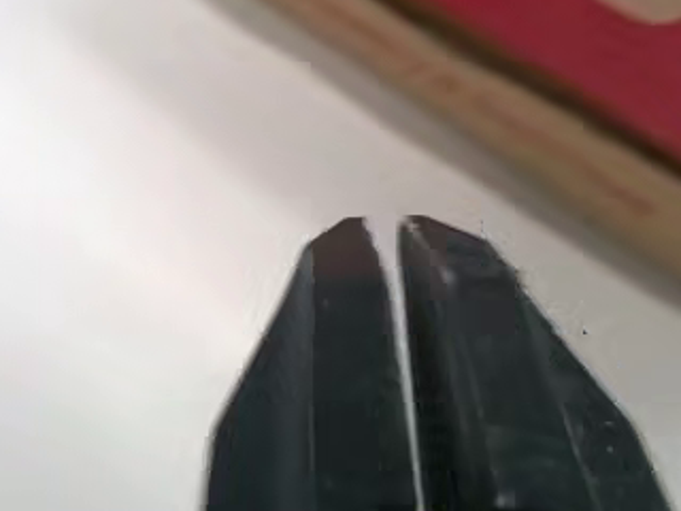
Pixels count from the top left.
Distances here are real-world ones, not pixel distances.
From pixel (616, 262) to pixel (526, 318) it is 5.7 in.
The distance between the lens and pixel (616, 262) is 8.3 in.
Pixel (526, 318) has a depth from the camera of 3.0 in.
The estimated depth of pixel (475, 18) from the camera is 7.5 in.
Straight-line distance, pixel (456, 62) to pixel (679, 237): 2.6 in.
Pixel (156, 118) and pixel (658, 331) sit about 5.4 in from each other.
